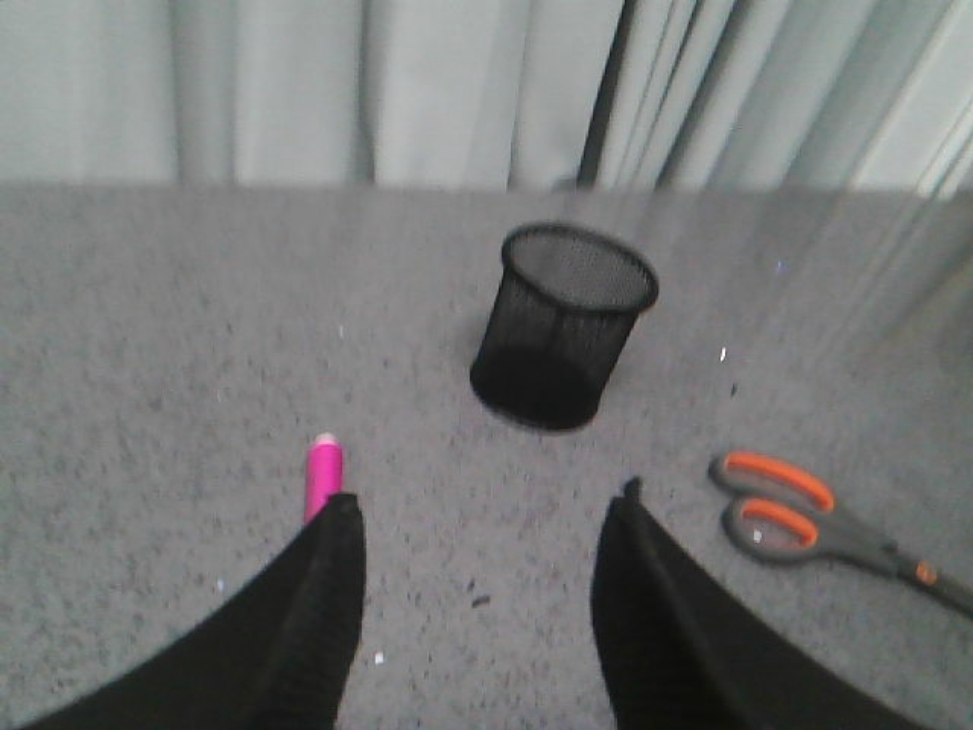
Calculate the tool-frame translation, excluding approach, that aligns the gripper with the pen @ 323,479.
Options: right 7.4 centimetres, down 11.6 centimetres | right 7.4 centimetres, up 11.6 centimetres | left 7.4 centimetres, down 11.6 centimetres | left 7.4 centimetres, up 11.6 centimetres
left 7.4 centimetres, down 11.6 centimetres
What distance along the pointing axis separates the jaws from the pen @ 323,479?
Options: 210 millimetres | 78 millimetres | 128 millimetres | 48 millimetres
210 millimetres
